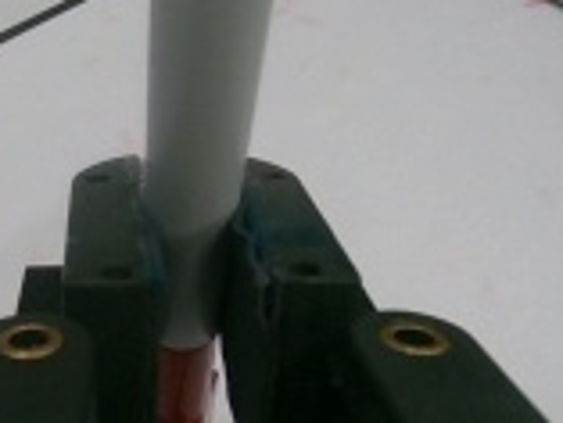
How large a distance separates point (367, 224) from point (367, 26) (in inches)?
2.91

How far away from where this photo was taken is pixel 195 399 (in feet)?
0.341

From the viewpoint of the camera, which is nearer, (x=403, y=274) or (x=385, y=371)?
(x=385, y=371)

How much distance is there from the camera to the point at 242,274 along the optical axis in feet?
0.298

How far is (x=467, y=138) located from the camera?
0.205m

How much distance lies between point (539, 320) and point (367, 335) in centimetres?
10.3

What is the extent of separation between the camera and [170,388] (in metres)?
0.102

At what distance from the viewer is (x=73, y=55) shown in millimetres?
197

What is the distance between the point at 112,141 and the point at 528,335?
0.098 meters

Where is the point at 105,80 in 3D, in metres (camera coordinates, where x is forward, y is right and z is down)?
(0.193, -0.044, -0.033)

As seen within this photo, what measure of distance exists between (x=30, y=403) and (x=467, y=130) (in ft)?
0.531

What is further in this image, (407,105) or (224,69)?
(407,105)

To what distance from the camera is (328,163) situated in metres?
0.188

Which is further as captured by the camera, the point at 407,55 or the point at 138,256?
the point at 407,55

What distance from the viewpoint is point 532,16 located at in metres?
0.248

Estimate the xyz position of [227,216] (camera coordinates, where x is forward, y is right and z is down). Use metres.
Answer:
(0.094, -0.007, 0.001)

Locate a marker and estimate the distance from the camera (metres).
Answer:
(202, 116), 0.084 metres

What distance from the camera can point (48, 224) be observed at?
0.159 metres
